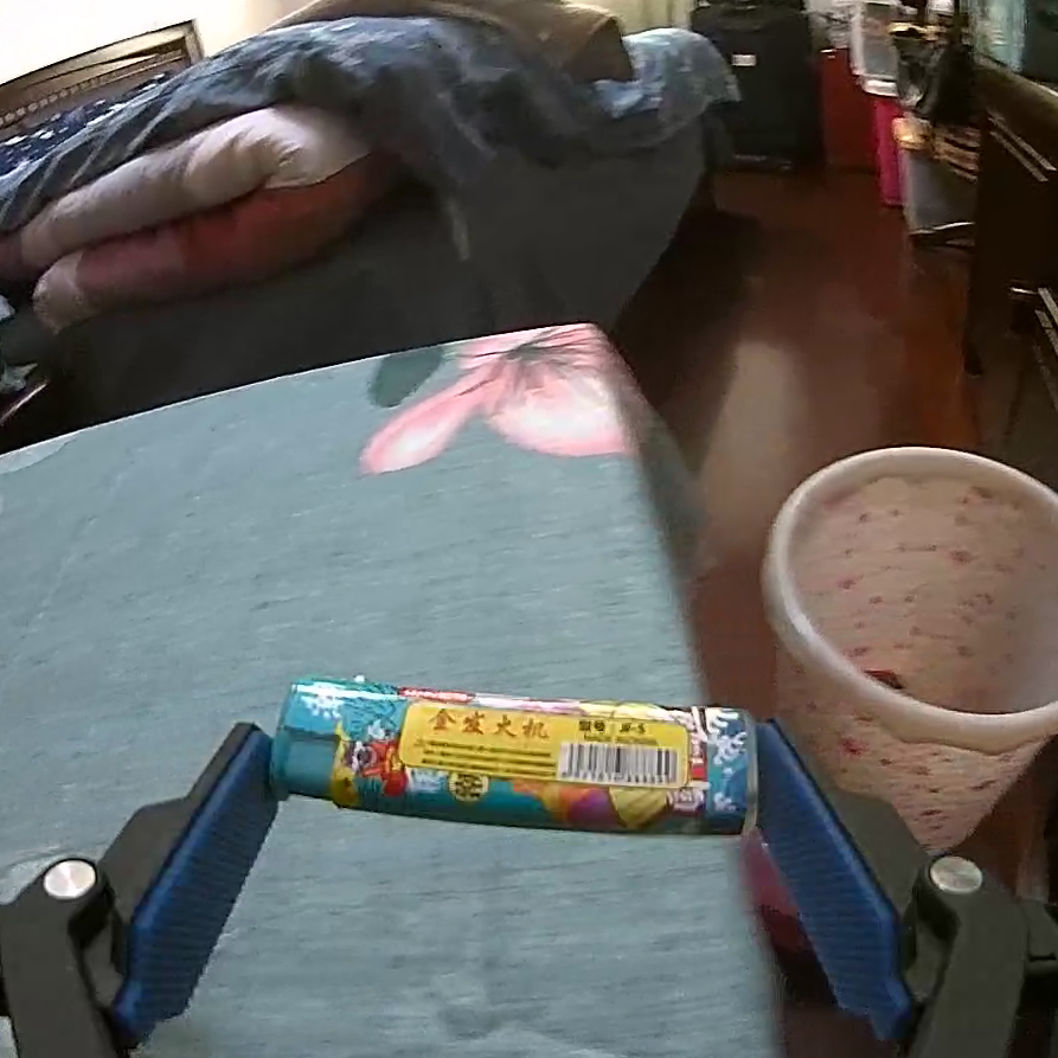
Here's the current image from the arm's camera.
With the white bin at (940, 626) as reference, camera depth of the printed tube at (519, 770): closer.
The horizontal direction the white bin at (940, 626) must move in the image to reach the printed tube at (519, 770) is left.
